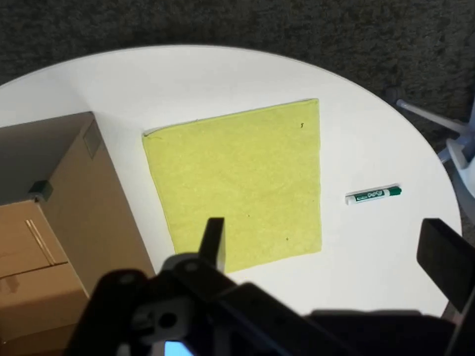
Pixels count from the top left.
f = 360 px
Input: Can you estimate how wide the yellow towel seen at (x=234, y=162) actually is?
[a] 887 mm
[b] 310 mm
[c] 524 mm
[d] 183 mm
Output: b
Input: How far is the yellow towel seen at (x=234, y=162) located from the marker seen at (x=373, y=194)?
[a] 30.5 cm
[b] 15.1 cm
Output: a
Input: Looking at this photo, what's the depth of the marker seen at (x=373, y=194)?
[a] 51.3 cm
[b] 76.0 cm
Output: b
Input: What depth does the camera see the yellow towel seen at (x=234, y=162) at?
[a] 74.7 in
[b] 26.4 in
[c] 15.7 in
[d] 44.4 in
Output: b
